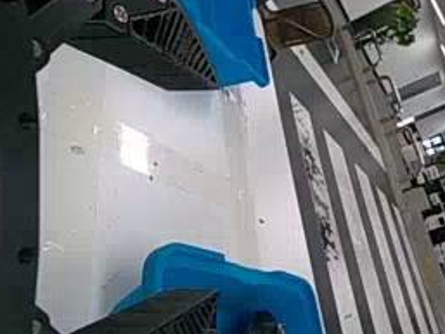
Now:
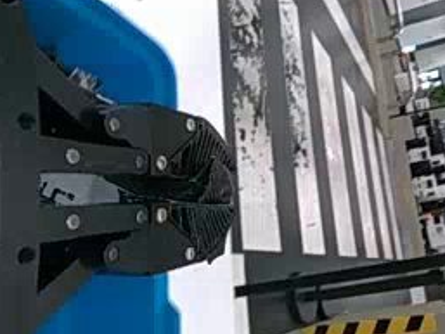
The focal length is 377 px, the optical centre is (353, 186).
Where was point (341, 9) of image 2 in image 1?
[343, 98]
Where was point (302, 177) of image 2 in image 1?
[334, 270]
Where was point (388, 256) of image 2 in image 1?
[425, 333]
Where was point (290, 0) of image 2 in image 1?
[302, 108]
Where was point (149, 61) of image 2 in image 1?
[303, 295]
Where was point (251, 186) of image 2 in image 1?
hidden
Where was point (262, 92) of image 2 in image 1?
hidden
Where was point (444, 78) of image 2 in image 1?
out of view
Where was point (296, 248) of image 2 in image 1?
out of view
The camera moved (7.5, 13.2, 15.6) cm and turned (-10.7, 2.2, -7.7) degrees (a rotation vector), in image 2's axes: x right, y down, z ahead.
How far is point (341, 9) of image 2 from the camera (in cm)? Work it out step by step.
Same point in image 1: (343, 98)
Lens distortion: small
With the camera's turn undone = (343, 98) rotated by (10.7, -2.2, 7.7) degrees = (345, 18)
Disparity in y = 18 − 9 = 9 px, too small to triangulate
Depth ≈ 554.2 cm
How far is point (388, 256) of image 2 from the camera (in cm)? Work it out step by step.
Same point in image 1: (425, 333)
Lens distortion: small
With the camera's turn undone = (425, 333) rotated by (10.7, -2.2, 7.7) degrees = (392, 263)
Disparity in y = 263 − 256 = 7 px, too small to triangulate
Depth ≈ 534.2 cm
